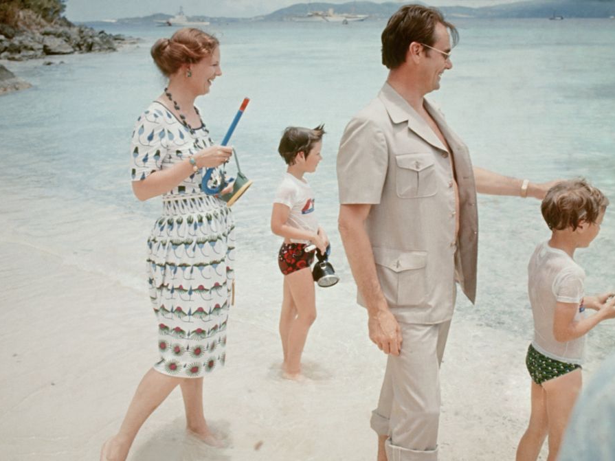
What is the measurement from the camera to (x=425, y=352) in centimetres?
242

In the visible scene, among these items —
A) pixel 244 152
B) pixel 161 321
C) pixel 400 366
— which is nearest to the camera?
pixel 400 366

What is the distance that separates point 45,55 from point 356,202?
37.7 metres

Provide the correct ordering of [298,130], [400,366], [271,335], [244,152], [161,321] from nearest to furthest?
[400,366]
[161,321]
[298,130]
[271,335]
[244,152]

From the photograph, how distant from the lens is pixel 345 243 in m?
2.38

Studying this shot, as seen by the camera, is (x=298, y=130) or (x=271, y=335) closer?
(x=298, y=130)

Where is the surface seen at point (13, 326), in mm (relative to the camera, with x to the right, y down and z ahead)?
(-1770, 579, 4334)

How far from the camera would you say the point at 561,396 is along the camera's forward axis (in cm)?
248

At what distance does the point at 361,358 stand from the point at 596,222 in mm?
1931

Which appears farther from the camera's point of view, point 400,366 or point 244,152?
point 244,152

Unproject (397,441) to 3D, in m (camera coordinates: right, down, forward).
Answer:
(0.31, 0.72, 2.45)

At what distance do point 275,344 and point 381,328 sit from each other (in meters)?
1.93

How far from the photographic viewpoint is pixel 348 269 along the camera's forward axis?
5798 millimetres

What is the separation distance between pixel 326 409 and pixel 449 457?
0.66 metres

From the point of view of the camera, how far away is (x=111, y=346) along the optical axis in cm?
413

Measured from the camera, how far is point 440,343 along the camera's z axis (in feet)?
8.67

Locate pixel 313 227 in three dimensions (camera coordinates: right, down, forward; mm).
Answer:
(32, -14, 3652)

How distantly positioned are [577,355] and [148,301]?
123 inches

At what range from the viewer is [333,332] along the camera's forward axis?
444cm

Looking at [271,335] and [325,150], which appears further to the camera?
[325,150]

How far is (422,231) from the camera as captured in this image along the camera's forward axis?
241cm

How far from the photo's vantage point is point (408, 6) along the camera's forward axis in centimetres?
239

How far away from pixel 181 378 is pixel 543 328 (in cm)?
142
